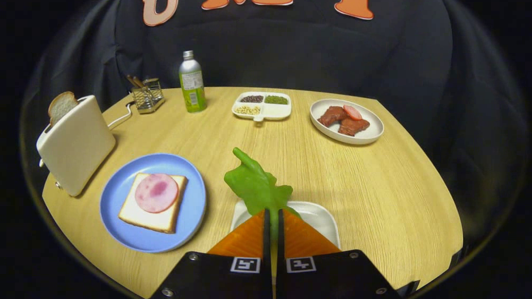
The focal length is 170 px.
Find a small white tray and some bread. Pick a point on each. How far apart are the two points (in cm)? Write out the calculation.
Small white tray: pixel (276, 111), depth ~ 44.9 cm
Bread: pixel (160, 222), depth ~ 16.5 cm
Offset in the image plane ~ 25.7 cm
Depth offset = 44.9 - 16.5 = 28.4 cm
Straight-line distance = sqrt(offset in the image plane**2 + depth offset**2) = sqrt(25.7**2 + 28.4**2) = 38.3 cm
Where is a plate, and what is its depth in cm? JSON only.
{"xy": [318, 110], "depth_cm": 47.1}
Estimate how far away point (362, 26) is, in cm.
45.4
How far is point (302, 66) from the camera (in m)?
0.612
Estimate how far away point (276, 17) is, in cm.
48.2
